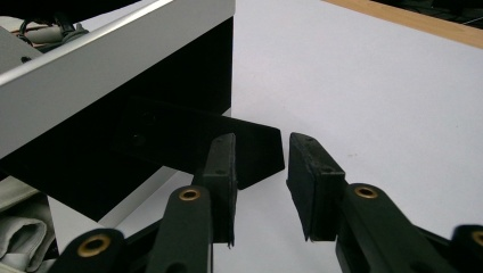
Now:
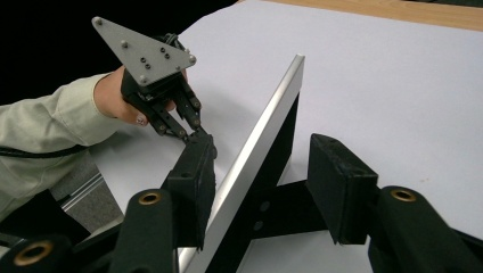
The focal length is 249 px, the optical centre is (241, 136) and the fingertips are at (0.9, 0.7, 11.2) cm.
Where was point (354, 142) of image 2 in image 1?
[296, 113]
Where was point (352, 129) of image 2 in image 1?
[299, 100]
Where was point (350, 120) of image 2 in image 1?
[298, 92]
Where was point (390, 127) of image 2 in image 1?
[334, 104]
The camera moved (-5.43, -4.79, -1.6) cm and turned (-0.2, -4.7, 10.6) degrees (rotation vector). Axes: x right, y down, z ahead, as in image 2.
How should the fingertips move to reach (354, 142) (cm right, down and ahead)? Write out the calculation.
Match in image 1: (296, 113)
Lens distortion: small
Without the rotation = (296, 113) rotated by (0.2, 4.7, -10.6) degrees = (312, 100)
Parallax in x = 312 − 354 = -42 px
Pixels from centre = 312 − 241 = 71 px
Depth = (focal length × move right − pixels from centre × move ahead) ÷ parallax = (249 × (-5.43) − 71 × (-1.6)) ÷ (-42) = (-1352.07 − (-113.6)) ÷ (-42) = -1238.47 ÷ (-42) = 29.5 cm
Right of the camera ≈ 13.6 cm
Down from the camera ≈ 0.8 cm
From the fingertips = (right, down, depth) − fingertips = (13.6, 0.8, 29.5) − (0.9, 0.7, 11.2) = (12.7, 0.1, 18.3) cm
Between the fingers? no
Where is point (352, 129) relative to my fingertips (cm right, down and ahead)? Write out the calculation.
Match in image 1: (299, 100)
Lens distortion: small
Without the rotation = (299, 100) rotated by (0.2, 4.7, -10.6) degrees = (313, 86)
Parallax in y = 86 − 129 = -43 px
Pixels from centre = 86 − 136 = -50 px
Depth = (focal length × move down − pixels from centre × move ahead) ÷ parallax = (249 × (-4.79) − (-50) × (-1.6)) ÷ (-43) = (-1192.71 − 80) ÷ (-43) = -1272.71 ÷ (-43) = 29.6 cm
Right of the camera ≈ 13.3 cm
Down from the camera ≈ -0.9 cm
From the fingertips = (right, down, depth) − fingertips = (13.3, -0.9, 29.6) − (0.9, 0.7, 11.2) = (12.4, -1.6, 18.4) cm
Between the fingers? no
